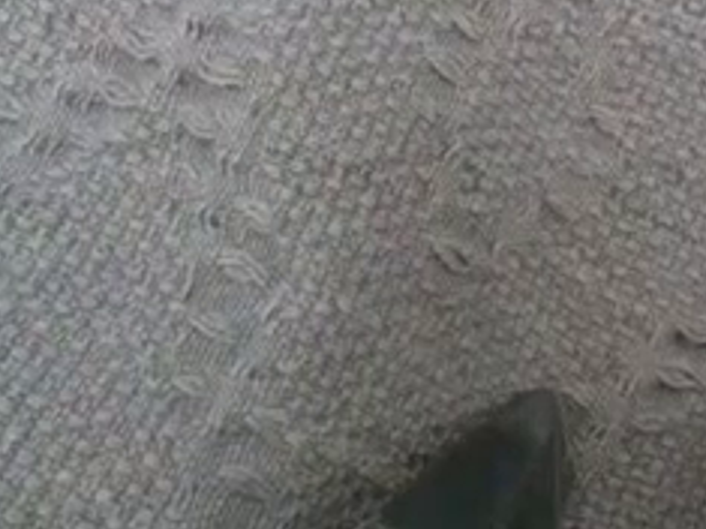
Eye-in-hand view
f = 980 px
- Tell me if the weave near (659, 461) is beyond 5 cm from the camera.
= yes
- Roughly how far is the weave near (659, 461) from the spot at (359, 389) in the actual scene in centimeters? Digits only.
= 3.7
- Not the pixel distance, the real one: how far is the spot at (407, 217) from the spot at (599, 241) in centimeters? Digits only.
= 2.3
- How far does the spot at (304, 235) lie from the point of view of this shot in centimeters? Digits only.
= 11.8
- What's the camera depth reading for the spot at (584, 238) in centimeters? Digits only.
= 11.6
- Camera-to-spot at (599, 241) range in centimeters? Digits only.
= 11.6
